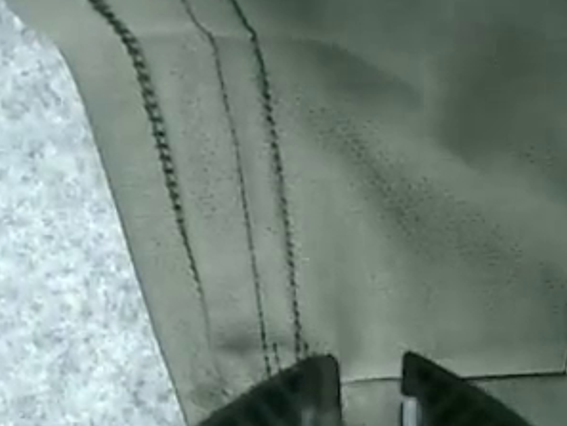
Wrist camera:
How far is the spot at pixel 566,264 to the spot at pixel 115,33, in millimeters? My estimate is 98 millimeters.
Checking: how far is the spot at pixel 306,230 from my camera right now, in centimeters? I'd say 17.3 centimeters.
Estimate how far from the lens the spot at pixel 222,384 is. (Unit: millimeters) Looks like 192 millimeters.
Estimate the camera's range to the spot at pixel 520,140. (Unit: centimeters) Roughly 16.0 centimeters from the viewpoint.
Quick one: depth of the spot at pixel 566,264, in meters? That's 0.173 meters.
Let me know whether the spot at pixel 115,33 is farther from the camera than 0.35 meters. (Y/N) N
